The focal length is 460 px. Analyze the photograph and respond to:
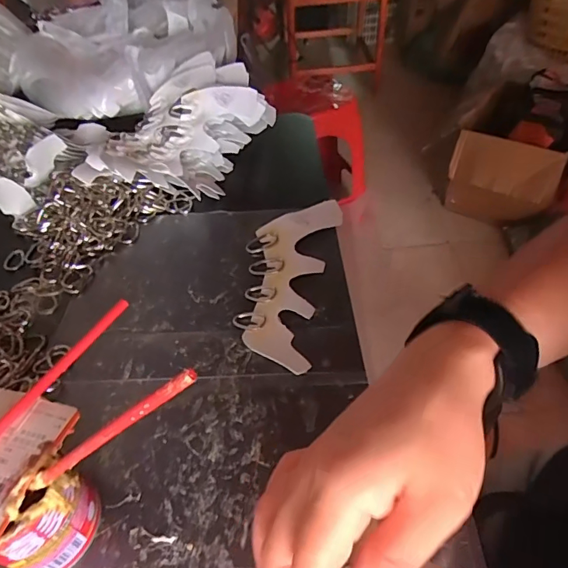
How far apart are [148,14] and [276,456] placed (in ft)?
2.709

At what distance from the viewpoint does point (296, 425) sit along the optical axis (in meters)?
0.323

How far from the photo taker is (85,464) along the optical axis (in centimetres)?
31.9

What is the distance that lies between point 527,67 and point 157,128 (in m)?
1.705

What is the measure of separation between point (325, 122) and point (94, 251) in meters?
1.030

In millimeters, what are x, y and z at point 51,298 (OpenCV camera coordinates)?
(-217, 13, 425)

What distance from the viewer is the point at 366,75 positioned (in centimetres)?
225.3

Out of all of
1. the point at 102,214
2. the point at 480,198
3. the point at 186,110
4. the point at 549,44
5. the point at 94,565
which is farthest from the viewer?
the point at 549,44

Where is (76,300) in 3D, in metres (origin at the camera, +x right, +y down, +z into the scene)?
(-0.194, 0.016, 0.425)

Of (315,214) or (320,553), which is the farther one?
(315,214)

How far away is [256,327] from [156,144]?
268 millimetres

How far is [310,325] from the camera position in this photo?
38.6 centimetres

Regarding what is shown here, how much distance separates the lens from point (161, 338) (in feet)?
1.259

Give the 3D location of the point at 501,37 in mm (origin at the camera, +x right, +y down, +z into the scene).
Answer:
(880, -995, 1841)

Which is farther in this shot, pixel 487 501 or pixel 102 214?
pixel 102 214

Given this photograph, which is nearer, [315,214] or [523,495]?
[523,495]

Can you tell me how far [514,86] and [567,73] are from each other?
0.610 feet

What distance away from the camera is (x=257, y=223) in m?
0.485

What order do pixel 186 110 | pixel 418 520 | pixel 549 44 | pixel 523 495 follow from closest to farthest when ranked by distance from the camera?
pixel 418 520
pixel 523 495
pixel 186 110
pixel 549 44

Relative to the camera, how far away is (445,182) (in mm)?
1590

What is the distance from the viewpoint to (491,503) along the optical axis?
33.9 cm

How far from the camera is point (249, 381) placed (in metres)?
0.351

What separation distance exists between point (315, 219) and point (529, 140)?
1220 millimetres
